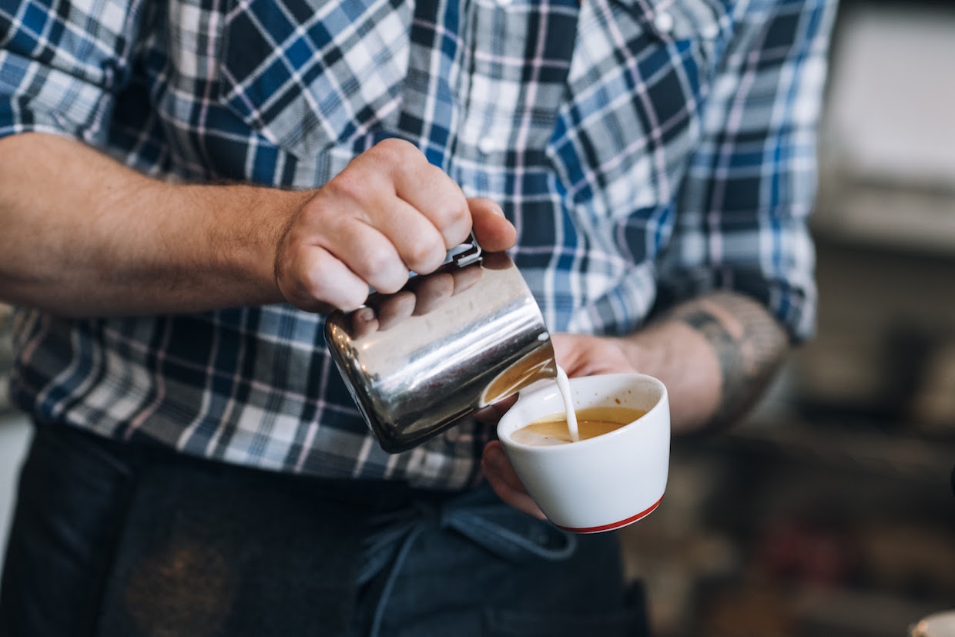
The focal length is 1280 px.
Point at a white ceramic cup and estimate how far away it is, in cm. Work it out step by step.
Pixel: (595, 461)
Edge pixels: (522, 481), (668, 425)
Size in pixels = √((668 - 522)² + (481 - 425)²) = 156 px
Real size ≈ 8.0 cm
Depth = focal length · real size / size in pixels = 1280 · 8.0 / 156 = 65.6 cm
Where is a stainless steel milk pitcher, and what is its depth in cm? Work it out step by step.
Pixel: (441, 346)
Edge pixels: (350, 390), (535, 303)
Size in pixels = √((535 - 350)² + (390 - 303)²) = 204 px
Real size ≈ 10.1 cm
Depth = focal length · real size / size in pixels = 1280 · 10.1 / 204 = 63.4 cm
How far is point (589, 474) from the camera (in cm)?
63.9
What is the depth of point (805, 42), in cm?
93.0
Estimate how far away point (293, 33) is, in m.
0.744
